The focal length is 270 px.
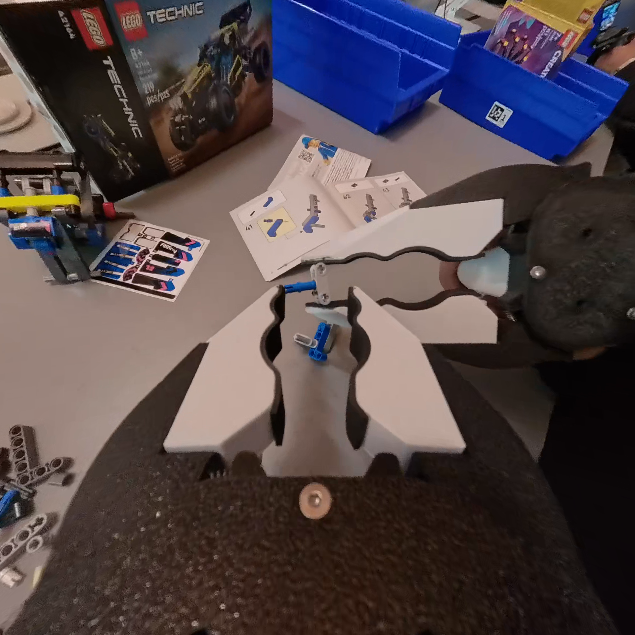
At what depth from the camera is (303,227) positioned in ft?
0.910

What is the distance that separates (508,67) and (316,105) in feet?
1.166

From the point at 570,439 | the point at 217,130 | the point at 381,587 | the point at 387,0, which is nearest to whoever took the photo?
the point at 381,587

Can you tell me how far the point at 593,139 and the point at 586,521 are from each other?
840 mm

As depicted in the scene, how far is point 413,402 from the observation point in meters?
0.074

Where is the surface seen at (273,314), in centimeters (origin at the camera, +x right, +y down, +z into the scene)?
(-1.8, -0.1, 11.1)

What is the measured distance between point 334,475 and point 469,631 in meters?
0.168

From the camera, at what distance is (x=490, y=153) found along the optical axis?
0.452m

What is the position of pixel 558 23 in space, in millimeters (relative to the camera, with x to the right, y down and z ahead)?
(397, -484, 439)

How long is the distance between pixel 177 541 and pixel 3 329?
0.893 feet

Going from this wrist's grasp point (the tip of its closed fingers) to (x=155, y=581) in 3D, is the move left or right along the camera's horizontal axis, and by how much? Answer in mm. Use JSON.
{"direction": "left", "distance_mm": 25}

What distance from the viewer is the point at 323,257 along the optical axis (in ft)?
0.482

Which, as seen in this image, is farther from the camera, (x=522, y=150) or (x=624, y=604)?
(x=522, y=150)

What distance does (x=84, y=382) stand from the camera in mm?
196

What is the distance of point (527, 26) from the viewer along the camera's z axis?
46.2 centimetres

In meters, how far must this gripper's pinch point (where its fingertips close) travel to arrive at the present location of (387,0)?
0.621

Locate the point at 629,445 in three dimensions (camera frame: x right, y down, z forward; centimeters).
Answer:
(20.6, 8.4, 17.6)

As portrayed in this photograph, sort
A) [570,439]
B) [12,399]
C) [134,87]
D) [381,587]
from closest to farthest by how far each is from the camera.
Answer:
[381,587] → [12,399] → [570,439] → [134,87]

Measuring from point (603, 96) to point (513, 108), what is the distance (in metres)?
0.218

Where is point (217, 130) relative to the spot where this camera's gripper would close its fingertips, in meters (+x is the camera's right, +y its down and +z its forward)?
(-0.121, -0.211, 0.169)

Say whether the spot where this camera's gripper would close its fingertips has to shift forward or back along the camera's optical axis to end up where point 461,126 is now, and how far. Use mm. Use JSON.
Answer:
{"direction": "forward", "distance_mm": 333}

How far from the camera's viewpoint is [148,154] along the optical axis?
0.272m

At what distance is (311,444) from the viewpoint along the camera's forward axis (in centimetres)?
19.8

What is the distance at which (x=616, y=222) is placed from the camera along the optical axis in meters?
0.110

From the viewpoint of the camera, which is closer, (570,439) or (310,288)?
(310,288)

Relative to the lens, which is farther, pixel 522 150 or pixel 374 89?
pixel 522 150

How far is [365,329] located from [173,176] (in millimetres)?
324
